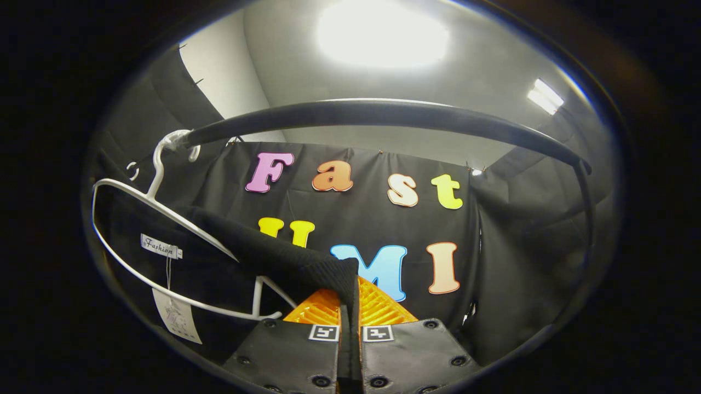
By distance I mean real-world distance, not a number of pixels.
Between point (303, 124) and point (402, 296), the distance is 29.9 inches.
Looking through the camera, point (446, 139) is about 87.9 inches away.
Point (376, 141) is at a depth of 99.9 inches.
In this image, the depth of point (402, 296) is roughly 23.9 inches.
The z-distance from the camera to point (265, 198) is 34.4 inches.
